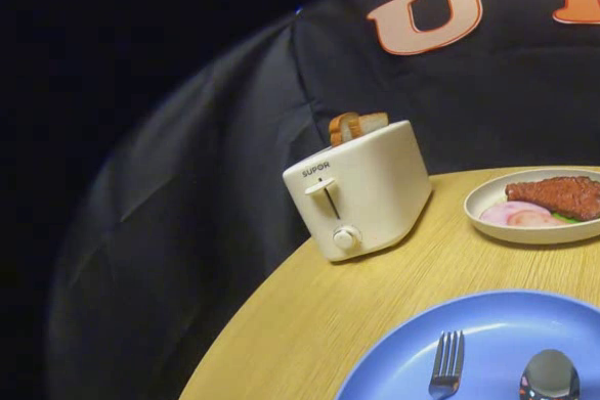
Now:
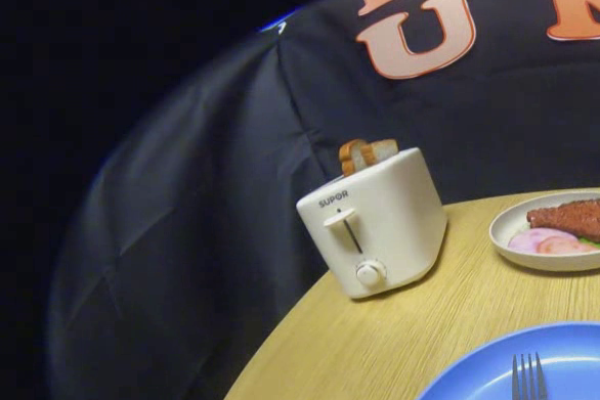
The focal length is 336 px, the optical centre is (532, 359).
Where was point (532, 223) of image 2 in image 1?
[510, 196]
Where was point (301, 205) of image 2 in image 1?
[287, 174]
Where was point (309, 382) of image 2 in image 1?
[280, 340]
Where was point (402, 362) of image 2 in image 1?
[364, 324]
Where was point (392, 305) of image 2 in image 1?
[365, 268]
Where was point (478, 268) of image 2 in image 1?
[450, 237]
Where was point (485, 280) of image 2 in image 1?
[454, 248]
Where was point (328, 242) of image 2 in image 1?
[309, 209]
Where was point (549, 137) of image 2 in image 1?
[544, 115]
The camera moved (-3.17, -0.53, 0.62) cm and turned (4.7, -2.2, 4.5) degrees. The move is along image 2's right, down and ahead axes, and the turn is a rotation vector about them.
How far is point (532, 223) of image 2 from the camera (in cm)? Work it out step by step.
Same point in image 1: (510, 196)
Lens distortion: too large to triangulate
Depth by eye: about 41.2 cm
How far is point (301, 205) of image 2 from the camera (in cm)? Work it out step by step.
Same point in image 1: (287, 174)
Lens distortion: too large to triangulate
Depth by eye: about 26.5 cm
